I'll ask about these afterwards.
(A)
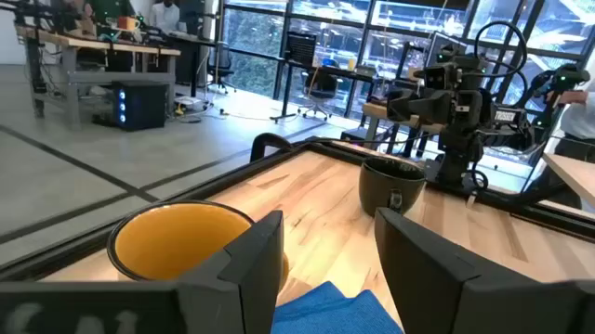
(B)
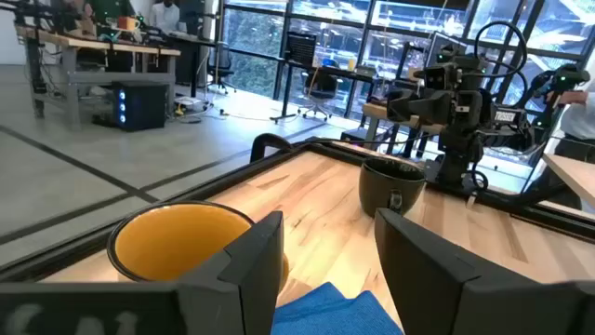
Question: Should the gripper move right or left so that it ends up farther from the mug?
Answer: Right.

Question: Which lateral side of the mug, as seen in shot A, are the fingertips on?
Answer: Right.

